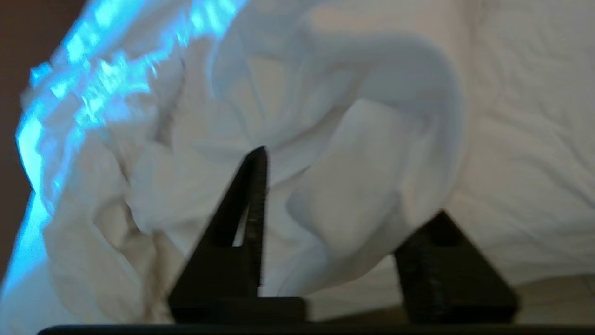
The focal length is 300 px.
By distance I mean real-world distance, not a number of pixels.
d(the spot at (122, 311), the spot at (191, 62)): 46.8 cm
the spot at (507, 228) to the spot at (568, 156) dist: 10.5 cm
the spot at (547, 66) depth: 38.7 cm
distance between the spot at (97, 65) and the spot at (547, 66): 100.3 cm
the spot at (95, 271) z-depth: 45.0 cm
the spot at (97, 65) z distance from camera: 83.7 cm
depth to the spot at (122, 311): 46.0 cm
